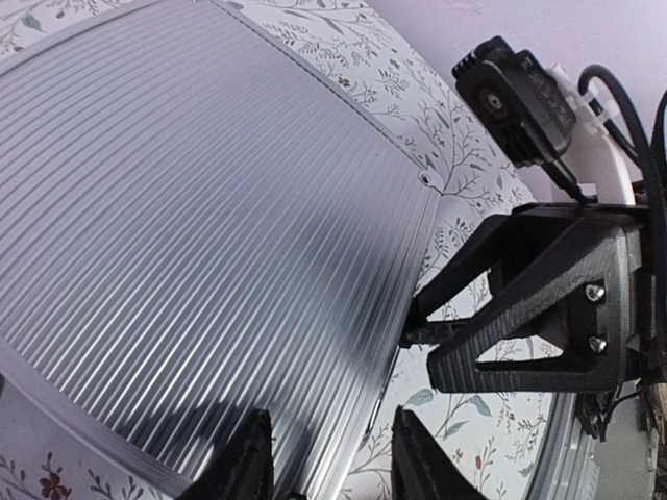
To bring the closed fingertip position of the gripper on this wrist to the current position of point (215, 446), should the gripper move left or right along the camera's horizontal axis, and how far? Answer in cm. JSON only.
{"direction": "left", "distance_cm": 3.3}

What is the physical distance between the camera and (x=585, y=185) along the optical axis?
5.13 inches

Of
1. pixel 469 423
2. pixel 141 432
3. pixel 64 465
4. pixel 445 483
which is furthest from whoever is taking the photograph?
pixel 469 423

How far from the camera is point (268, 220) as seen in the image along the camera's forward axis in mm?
128

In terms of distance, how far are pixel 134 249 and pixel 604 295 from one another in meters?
0.15

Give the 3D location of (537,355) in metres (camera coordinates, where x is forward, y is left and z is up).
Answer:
(0.306, -0.209, -0.111)

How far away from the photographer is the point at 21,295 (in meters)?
0.07

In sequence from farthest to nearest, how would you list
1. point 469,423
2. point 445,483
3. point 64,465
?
point 469,423 > point 64,465 > point 445,483

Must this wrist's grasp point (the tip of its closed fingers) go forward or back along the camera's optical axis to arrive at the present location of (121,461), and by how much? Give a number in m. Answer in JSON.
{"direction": "back", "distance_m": 0.022}

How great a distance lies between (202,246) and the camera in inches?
4.33

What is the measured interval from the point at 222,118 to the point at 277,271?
69 millimetres

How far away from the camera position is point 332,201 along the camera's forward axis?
0.15 meters

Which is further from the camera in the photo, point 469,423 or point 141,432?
point 469,423

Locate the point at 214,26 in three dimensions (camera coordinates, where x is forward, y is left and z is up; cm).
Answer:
(15.9, 6.2, 11.7)

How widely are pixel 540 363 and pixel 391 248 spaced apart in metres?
0.08

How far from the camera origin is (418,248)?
16.7cm

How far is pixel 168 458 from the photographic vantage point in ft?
0.26

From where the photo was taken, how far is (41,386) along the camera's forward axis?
6.7 cm

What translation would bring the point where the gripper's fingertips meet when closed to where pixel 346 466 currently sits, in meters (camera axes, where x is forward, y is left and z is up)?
(0.010, -0.005, -0.022)

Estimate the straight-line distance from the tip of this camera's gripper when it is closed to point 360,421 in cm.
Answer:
2.4

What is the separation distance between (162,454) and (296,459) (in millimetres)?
41

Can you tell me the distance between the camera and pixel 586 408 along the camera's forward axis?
1.019 feet

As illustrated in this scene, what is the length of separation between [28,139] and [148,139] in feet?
0.15

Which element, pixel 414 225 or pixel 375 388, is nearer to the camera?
pixel 375 388

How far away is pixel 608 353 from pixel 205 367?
0.451 ft

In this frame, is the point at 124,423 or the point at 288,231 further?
the point at 288,231

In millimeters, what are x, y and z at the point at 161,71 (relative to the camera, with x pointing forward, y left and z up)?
(128, 73, 75)
